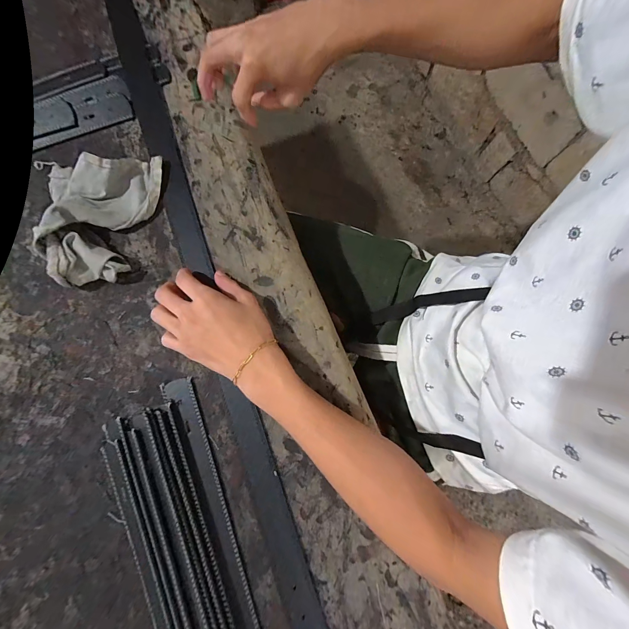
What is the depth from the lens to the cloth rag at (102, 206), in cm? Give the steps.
Opposite edges: (83, 151), (83, 286)
Physical size parallel to the image plane ≈ 15.3 cm
Size in the image = 286 - 151 = 135 px
Focal length ≈ 290 px
Depth = focal length × physical size / size in the image = 290 × 15.3 / 135 = 32.9 cm
